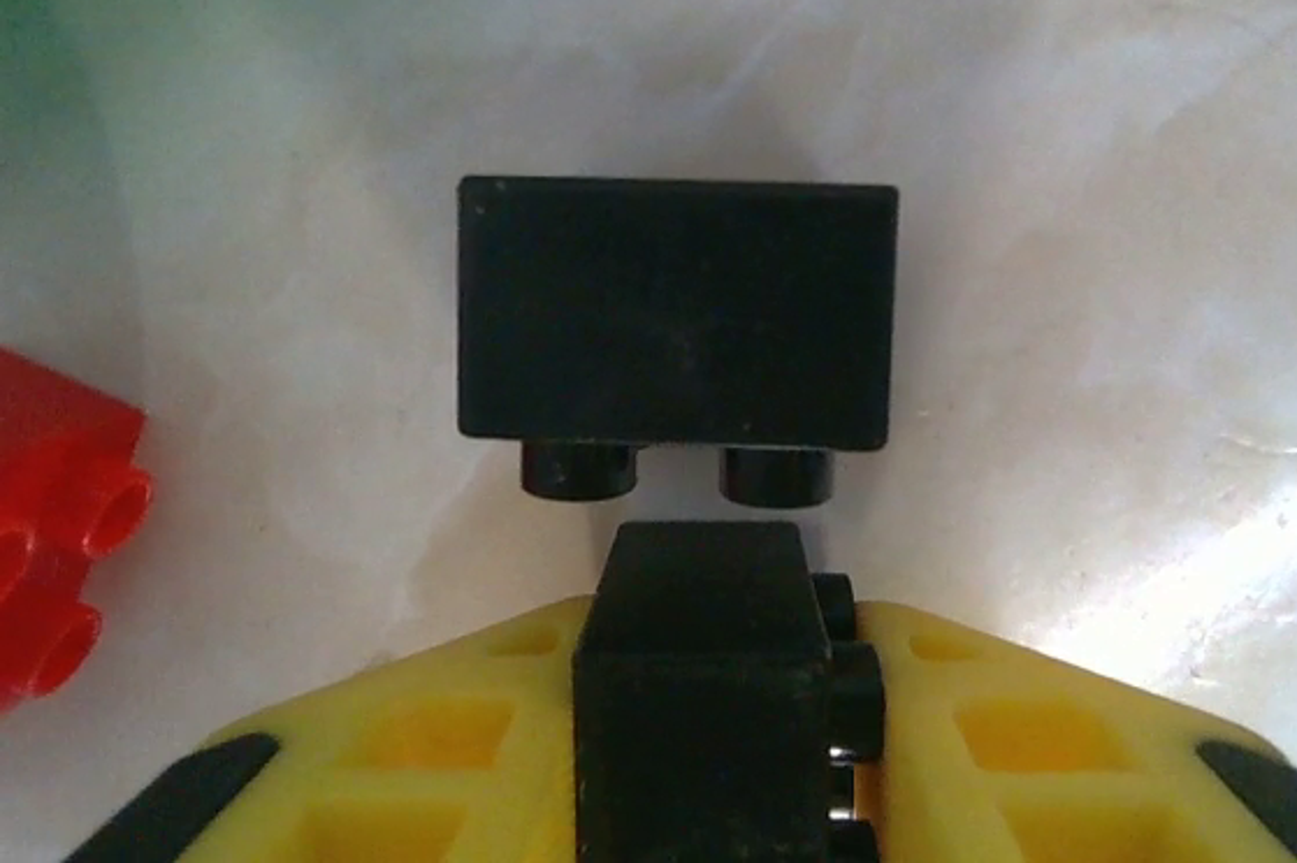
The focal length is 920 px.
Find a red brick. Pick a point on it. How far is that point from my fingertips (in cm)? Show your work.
Where the fingertips would meet: pixel (734, 646), depth ~ 9.4 cm
Red brick: pixel (59, 527), depth ~ 8.9 cm
Forward = object depth - fingertip depth = 8.9 - 9.4 = -0.5 cm
Right of the fingertips ~ -6.6 cm
Down from the fingertips ~ -1.3 cm
Distance = sqrt(forward**2 + right**2 + down**2) = sqrt((-0.5)**2 + (-6.6)**2 + (-1.3)**2) = 6.7 cm
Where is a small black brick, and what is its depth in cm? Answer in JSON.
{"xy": [697, 597], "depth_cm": 7.6}
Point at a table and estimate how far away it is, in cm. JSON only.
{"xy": [1161, 98], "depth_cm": 9.4}
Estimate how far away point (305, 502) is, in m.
0.10
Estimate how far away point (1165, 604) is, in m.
0.10
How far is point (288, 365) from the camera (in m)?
0.10
